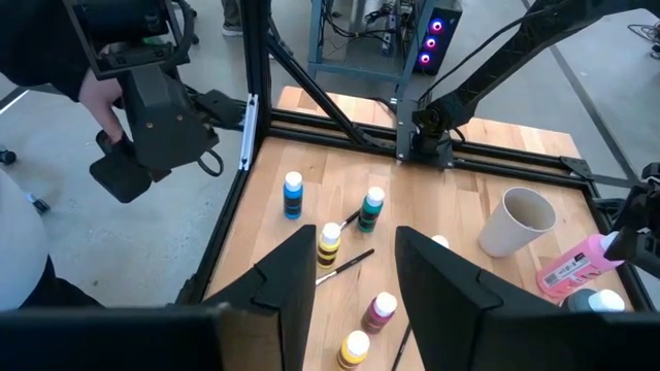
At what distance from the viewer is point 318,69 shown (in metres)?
2.02

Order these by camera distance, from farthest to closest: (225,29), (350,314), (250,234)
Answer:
(225,29)
(250,234)
(350,314)

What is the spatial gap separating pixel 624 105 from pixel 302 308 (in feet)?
11.03

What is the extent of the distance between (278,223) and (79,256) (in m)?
1.25

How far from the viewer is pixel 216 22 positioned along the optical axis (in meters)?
2.65

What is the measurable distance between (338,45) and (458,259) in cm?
226.1

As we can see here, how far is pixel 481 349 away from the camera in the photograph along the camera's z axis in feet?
0.19

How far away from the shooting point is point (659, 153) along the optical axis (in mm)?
2194

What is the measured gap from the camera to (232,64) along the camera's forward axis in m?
2.32

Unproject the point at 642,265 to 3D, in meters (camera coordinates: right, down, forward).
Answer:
(0.355, 0.093, 0.375)

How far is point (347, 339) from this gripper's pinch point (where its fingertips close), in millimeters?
351

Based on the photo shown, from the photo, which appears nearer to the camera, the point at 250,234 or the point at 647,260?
the point at 647,260

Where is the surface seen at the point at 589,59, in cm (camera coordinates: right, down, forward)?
(229.3, -108.7, 291.4)

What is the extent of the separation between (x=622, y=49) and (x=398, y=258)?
4.21 meters

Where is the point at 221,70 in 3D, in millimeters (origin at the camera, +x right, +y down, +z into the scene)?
(-727, -763, 2266)

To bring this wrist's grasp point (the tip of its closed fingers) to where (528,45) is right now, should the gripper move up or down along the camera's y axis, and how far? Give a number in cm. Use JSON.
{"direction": "up", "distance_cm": 20.8}

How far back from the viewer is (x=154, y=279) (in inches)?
53.79

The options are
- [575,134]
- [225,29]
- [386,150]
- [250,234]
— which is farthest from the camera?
[225,29]

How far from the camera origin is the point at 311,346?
489 millimetres

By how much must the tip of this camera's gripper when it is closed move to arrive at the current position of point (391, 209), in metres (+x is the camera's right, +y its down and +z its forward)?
(0.113, 0.034, 0.547)

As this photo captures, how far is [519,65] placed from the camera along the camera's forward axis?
49.4cm

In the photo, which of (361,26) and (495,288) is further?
(361,26)

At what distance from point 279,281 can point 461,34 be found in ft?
10.97

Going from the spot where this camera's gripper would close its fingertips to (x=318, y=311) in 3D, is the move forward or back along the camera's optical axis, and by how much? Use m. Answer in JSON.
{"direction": "forward", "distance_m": 0.411}

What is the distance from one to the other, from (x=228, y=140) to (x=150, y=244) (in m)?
0.70

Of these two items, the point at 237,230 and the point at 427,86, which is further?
the point at 427,86

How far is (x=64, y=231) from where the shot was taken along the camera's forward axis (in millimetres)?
1445
